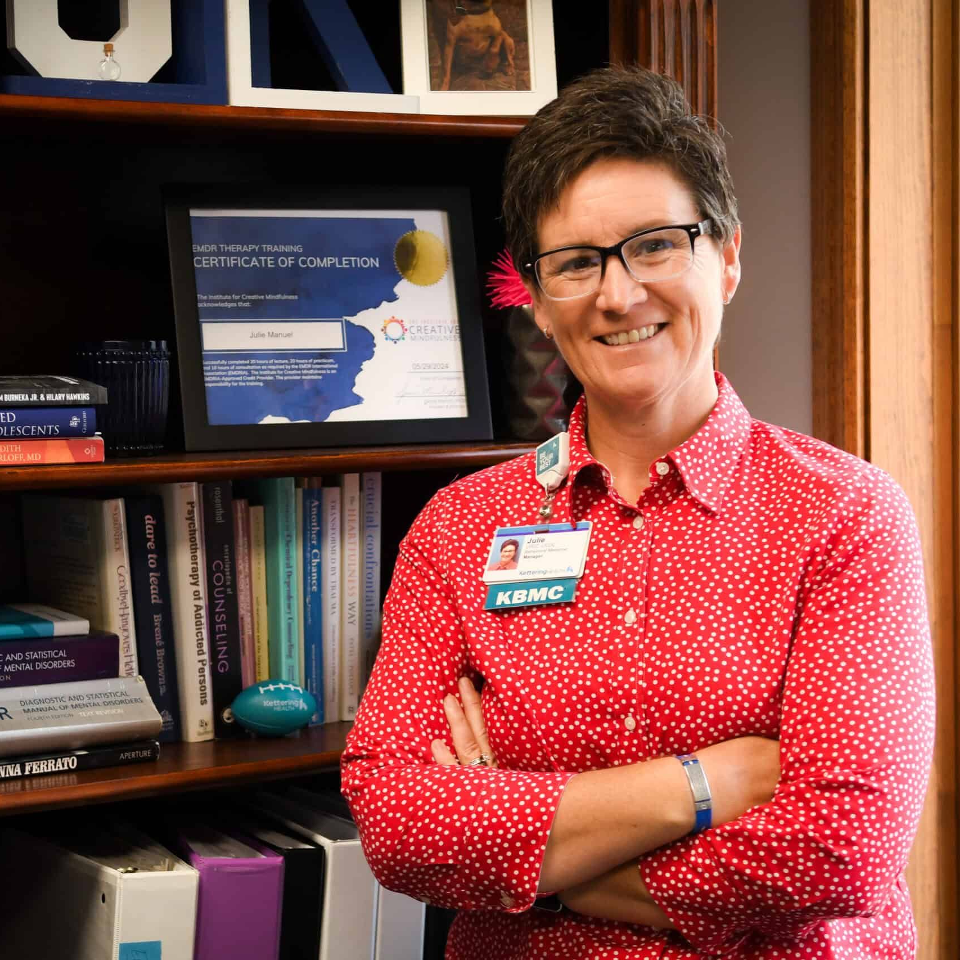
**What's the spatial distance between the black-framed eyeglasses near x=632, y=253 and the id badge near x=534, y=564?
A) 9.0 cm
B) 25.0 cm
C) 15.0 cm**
B)

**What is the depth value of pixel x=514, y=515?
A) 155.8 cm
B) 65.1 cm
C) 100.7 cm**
A)

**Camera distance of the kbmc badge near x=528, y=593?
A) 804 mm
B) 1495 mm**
B)

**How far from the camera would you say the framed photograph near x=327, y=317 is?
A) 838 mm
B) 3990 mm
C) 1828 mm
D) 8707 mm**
C)

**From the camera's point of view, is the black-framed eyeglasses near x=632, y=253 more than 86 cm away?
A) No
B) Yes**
B)

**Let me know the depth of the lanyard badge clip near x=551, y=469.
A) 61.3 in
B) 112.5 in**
A)

